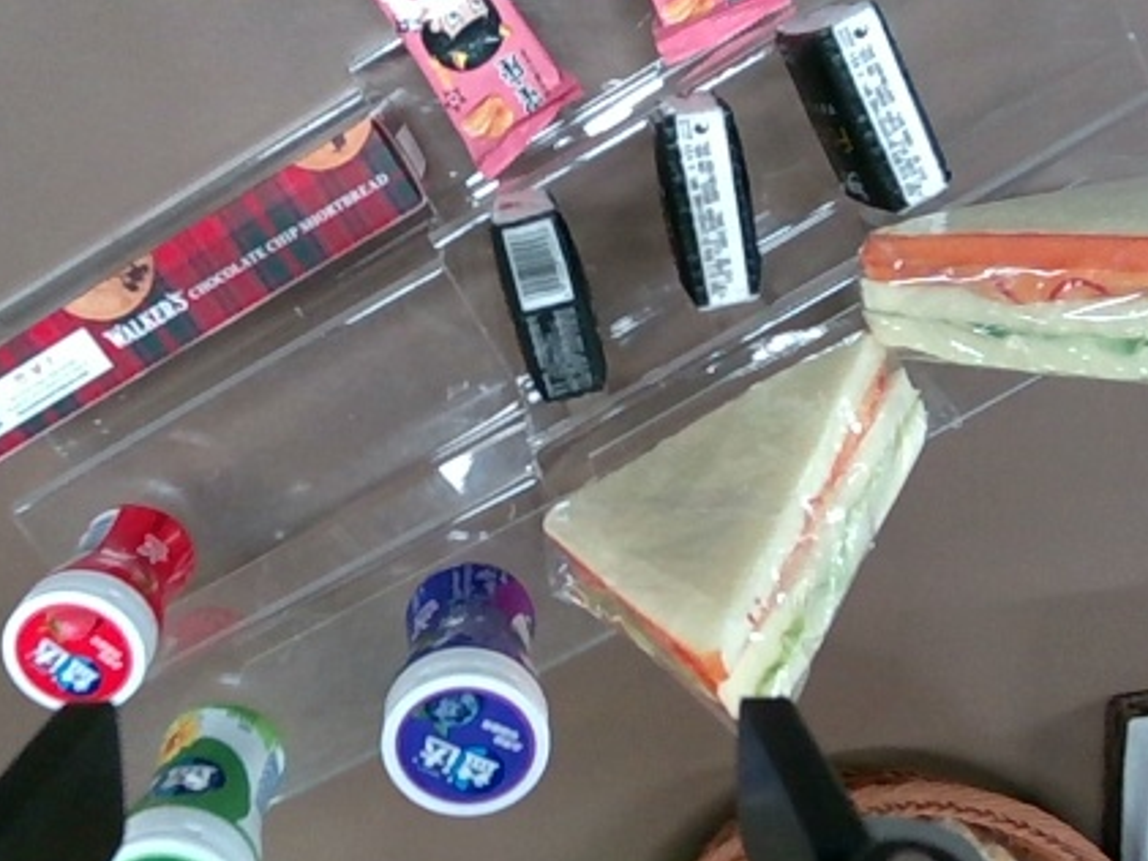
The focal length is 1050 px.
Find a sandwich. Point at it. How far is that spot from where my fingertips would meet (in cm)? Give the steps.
Where the fingertips would meet: pixel (439, 708), depth ≈ 15.5 cm
Sandwich: pixel (721, 549), depth ≈ 32.6 cm
Ahead = object depth - fingertip depth = 32.6 - 15.5 = 17.1 cm
Right of the fingertips ≈ 7.7 cm
Down from the fingertips ≈ 0.9 cm
Straight-line distance = sqrt(ahead^2 + right^2 + down^2) = sqrt(17.1^2 + 7.7^2 + 0.9^2) = 18.8 cm
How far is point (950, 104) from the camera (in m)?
0.511
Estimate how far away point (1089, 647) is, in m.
0.592
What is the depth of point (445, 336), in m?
0.525
